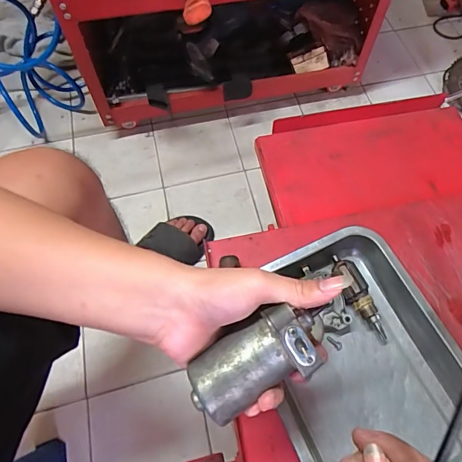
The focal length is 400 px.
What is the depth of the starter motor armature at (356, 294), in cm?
50.1
